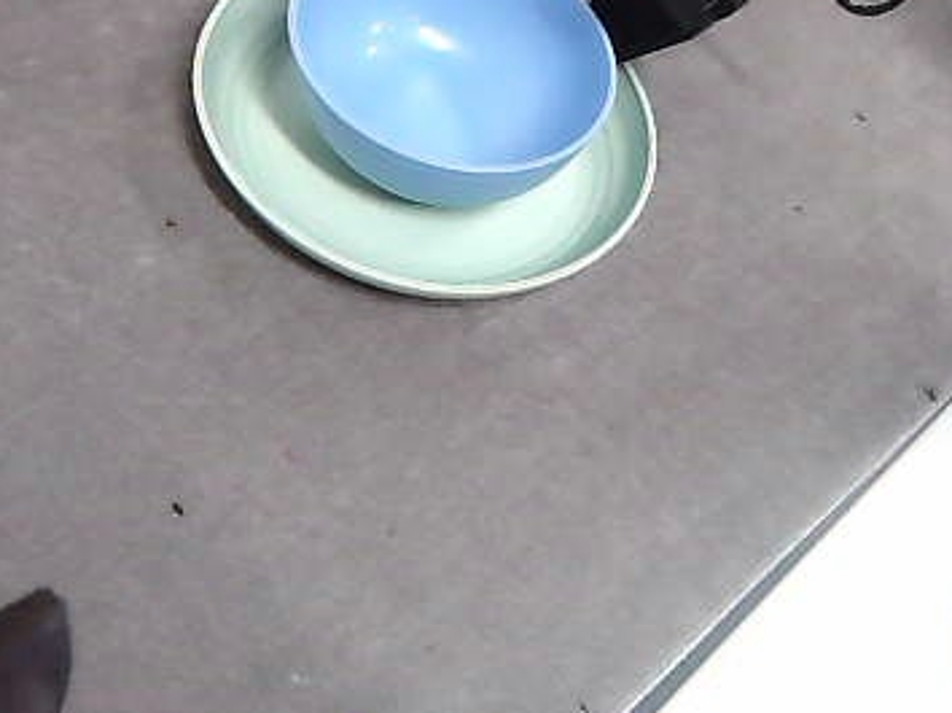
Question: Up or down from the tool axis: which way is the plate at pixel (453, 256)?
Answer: Down

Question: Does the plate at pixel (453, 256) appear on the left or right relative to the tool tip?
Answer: Left

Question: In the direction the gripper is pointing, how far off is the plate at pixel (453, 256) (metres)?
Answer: 0.376 metres

